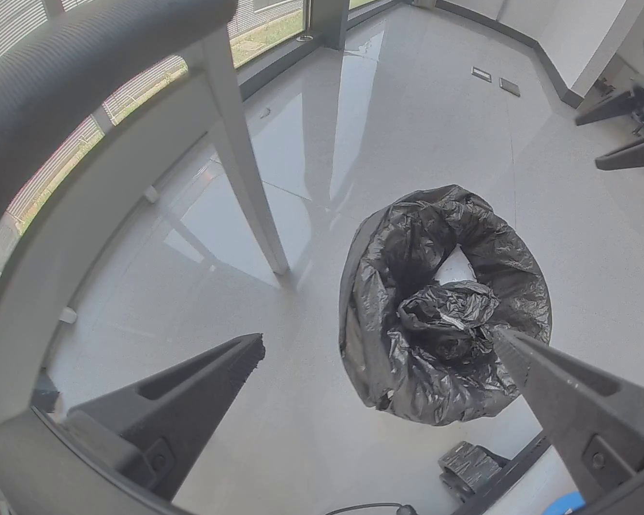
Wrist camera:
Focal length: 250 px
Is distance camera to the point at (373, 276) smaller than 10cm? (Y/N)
N
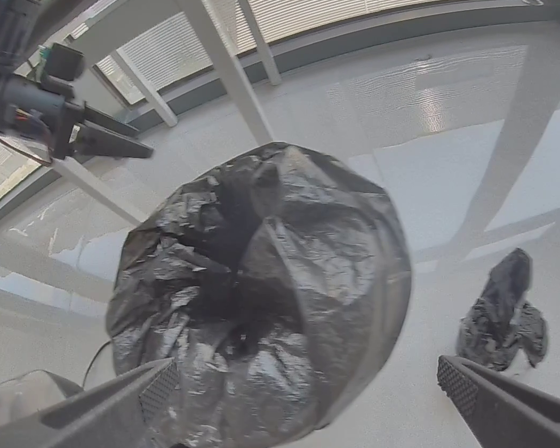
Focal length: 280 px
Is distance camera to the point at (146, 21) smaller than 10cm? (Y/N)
N
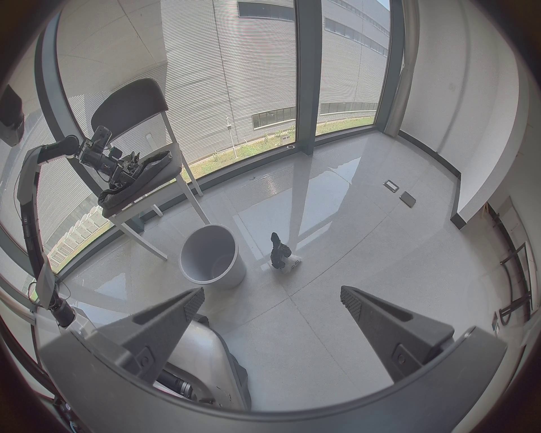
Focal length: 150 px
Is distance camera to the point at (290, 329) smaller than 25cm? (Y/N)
N
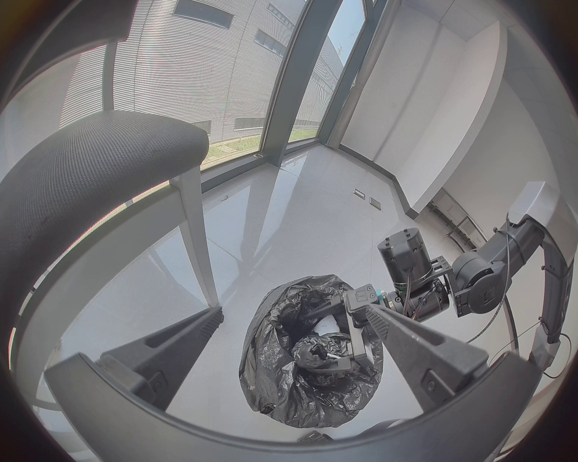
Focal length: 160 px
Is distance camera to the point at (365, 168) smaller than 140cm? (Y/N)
N
